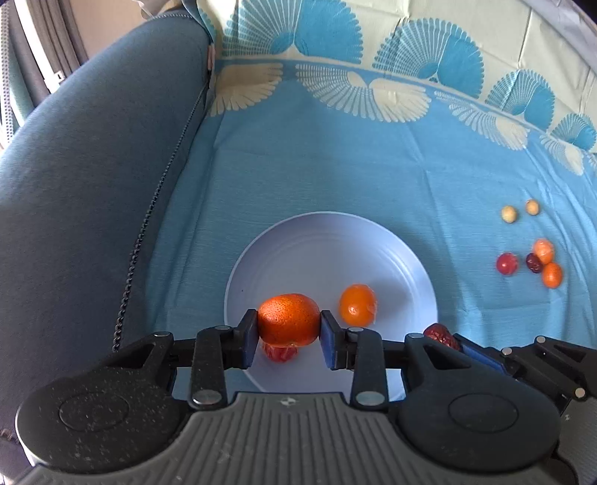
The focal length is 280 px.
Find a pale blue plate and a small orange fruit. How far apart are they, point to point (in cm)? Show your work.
Pale blue plate: pixel (328, 239), depth ≈ 28.8 cm
Small orange fruit: pixel (356, 304), depth ≈ 23.4 cm
Gap in the image plane ≈ 6.1 cm
Depth gap = 28.8 − 23.4 = 5.4 cm
Distance = √(gap in the image plane² + depth gap²) = √(6.1² + 5.4²) = 8.1 cm
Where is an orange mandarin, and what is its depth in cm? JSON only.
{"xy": [289, 319], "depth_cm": 12.9}
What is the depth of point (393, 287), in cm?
26.6
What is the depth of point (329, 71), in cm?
45.9
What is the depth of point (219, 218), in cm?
30.0
